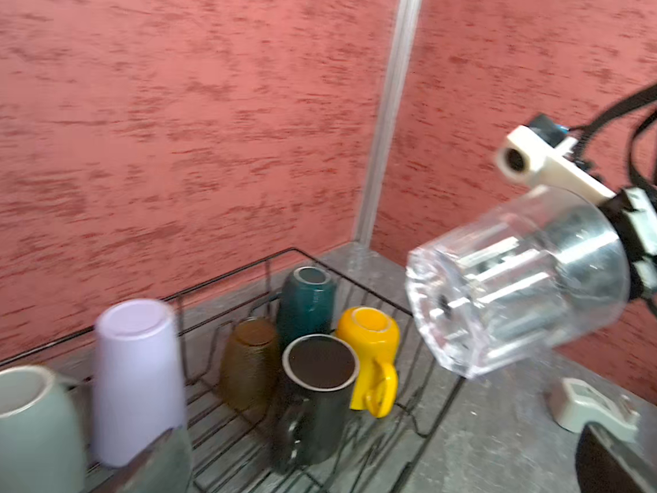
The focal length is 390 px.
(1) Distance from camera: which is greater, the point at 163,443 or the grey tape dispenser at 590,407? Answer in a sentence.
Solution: That would be the grey tape dispenser at 590,407.
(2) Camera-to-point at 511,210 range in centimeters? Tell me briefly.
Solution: Roughly 20.5 cm.
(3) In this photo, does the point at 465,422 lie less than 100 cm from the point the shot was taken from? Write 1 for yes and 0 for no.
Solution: 1
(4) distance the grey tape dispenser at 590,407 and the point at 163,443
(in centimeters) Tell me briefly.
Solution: Looks like 63.5 cm.
